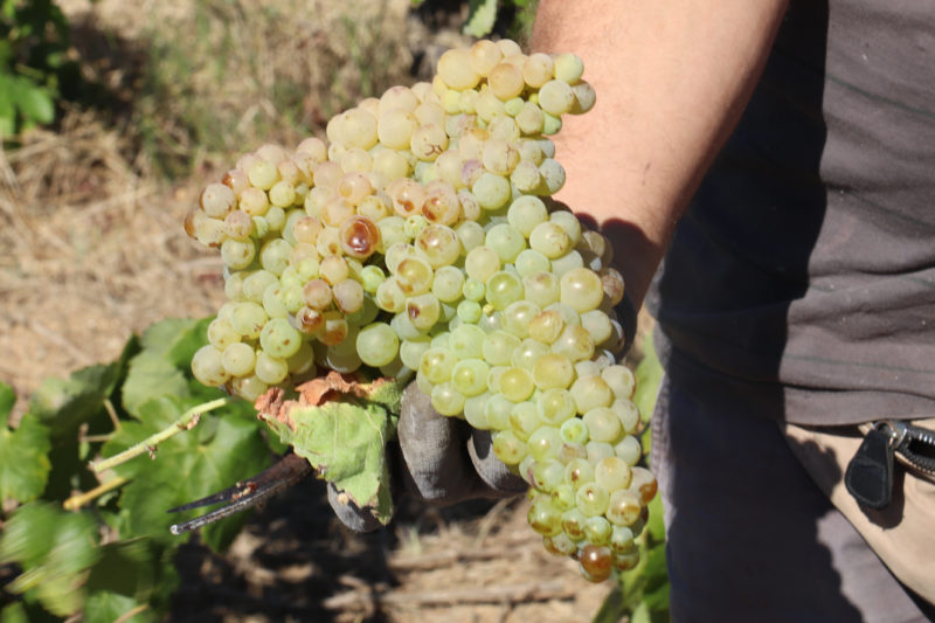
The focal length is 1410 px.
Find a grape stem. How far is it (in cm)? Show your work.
Position in the image: (161, 435)
Edge pixels: (95, 472), (233, 397)
Apparent size = sqrt((233 - 95)^2 + (472 - 397)^2) = 157 px
True size ≈ 6.1 cm
Distance from the camera = focal length * true size / apparent size = 1410 * 6.1 / 157 = 54.8 cm
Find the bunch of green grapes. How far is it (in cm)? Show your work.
Position in the image: (443, 283)
Edge pixels: (312, 138), (649, 498)
Apparent size = sqrt((649 - 312)^2 + (498 - 138)^2) = 493 px
True size ≈ 16.8 cm
Distance from the camera = focal length * true size / apparent size = 1410 * 16.8 / 493 = 48.0 cm
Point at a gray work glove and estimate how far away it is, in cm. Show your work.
Position in the image: (448, 454)
Edge pixels: (340, 519), (635, 334)
Apparent size = sqrt((635 - 340)^2 + (519 - 334)^2) = 348 px
True size ≈ 13.0 cm
Distance from the camera = focal length * true size / apparent size = 1410 * 13.0 / 348 = 52.7 cm
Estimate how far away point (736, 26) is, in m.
0.541
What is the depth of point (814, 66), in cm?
61.0
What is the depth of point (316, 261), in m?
0.482
